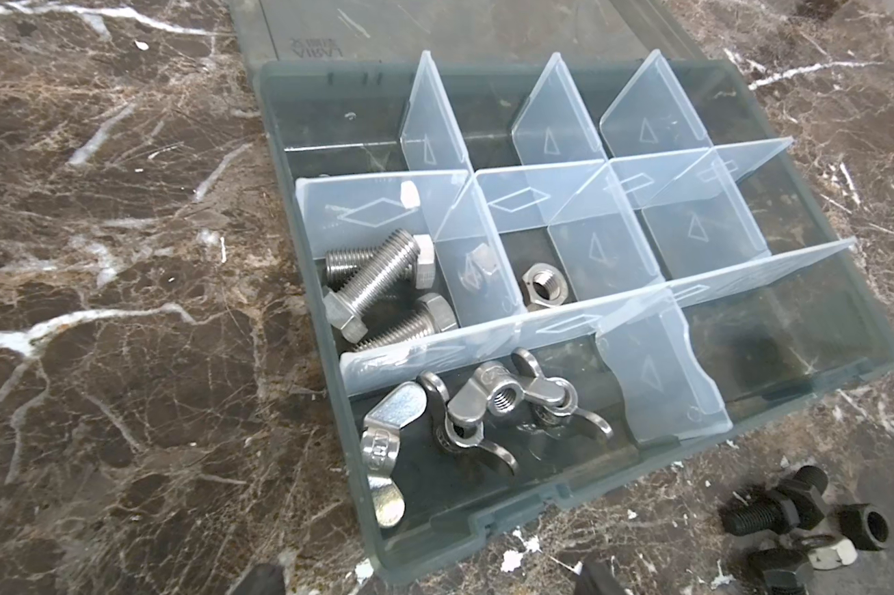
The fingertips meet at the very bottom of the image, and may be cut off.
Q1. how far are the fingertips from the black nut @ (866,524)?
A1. It's 299 millimeters.

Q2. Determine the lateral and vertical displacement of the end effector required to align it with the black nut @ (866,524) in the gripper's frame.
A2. Shift 246 millimeters right and 119 millimeters down.

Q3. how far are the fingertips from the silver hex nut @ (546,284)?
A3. It's 182 millimeters.

